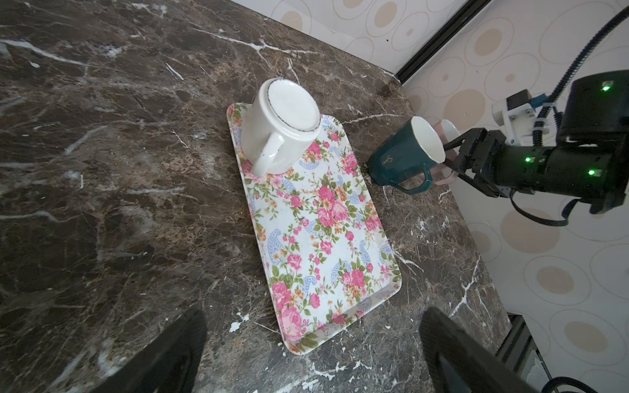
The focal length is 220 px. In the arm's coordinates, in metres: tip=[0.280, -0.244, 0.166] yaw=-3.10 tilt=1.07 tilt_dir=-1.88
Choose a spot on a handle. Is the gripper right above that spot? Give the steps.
Handle: at (274, 142)
Going straight down, the gripper lands at: (222, 326)
Error right in the image ≈ 0.008 m
Error up in the image ≈ 0.160 m
Image right, in the arm's axes = (cos(yaw), sin(yaw)) = (cos(-3.10), sin(-3.10)) = (-0.999, -0.042)
Image up, in the arm's axes = (-sin(yaw), cos(yaw)) = (0.042, -0.999)
Move = error right × image right + error up × image up = 0.008 × (-0.999, -0.042) + 0.160 × (0.042, -0.999) = (-0.001, -0.160) m
Goal = tip + move = (0.280, -0.244) + (-0.001, -0.160) = (0.279, -0.404) m
Distance to move = √((-0.001)² + (-0.160)²) = 0.160 m
Lined up (within 0.02 m)? 0.160 ≥ 0.02, so no
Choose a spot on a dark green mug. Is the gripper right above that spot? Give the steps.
Dark green mug: at (411, 152)
Going straight down, the gripper lands at: (222, 326)
Error right in the image ≈ 0.222 m
Error up in the image ≈ 0.220 m
Image right, in the arm's axes = (cos(yaw), sin(yaw)) = (cos(-3.10), sin(-3.10)) = (-0.999, -0.042)
Image up, in the arm's axes = (-sin(yaw), cos(yaw)) = (0.042, -0.999)
Move = error right × image right + error up × image up = 0.222 × (-0.999, -0.042) + 0.220 × (0.042, -0.999) = (-0.213, -0.229) m
Goal = tip + move = (0.280, -0.244) + (-0.213, -0.229) = (0.067, -0.473) m
Distance to move = √((-0.213)² + (-0.229)²) = 0.313 m
Lined up (within 0.02 m)? 0.313 ≥ 0.02, so no
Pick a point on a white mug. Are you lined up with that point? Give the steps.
White mug: at (282, 120)
Going straight down, the gripper lands at: (222, 326)
Error right in the image ≈ 0.010 m
Error up in the image ≈ 0.179 m
Image right, in the arm's axes = (cos(yaw), sin(yaw)) = (cos(-3.10), sin(-3.10)) = (-0.999, -0.042)
Image up, in the arm's axes = (-sin(yaw), cos(yaw)) = (0.042, -0.999)
Move = error right × image right + error up × image up = 0.010 × (-0.999, -0.042) + 0.179 × (0.042, -0.999) = (-0.002, -0.179) m
Goal = tip + move = (0.280, -0.244) + (-0.002, -0.179) = (0.278, -0.423) m
Distance to move = √((-0.002)² + (-0.179)²) = 0.179 m
Lined up (within 0.02 m)? 0.179 ≥ 0.02, so no
